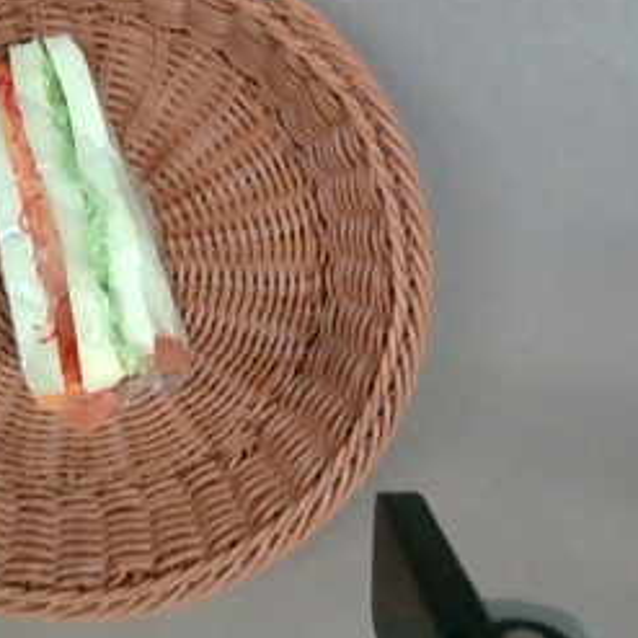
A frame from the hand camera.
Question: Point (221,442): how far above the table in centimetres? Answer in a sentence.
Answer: Its height is 1.5 centimetres.

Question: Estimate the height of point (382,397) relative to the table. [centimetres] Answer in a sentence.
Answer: Its height is 5.9 centimetres.

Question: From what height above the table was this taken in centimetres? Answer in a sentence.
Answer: It's 44.0 centimetres up.

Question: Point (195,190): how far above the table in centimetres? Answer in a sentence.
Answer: It's 1.8 centimetres up.

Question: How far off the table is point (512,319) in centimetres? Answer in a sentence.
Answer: Its height is 0.0 centimetres.

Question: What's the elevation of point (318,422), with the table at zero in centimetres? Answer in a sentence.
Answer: It's 3.8 centimetres up.

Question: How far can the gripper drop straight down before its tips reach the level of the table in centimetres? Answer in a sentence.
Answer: The drop is 28.9 centimetres.

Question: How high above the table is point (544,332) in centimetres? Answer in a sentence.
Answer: It's 0.0 centimetres up.

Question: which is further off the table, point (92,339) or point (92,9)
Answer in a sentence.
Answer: It's point (92,339).

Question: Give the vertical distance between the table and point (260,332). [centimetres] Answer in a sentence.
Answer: It's 1.6 centimetres up.

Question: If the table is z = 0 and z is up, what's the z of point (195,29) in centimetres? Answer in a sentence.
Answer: It's 2.4 centimetres up.

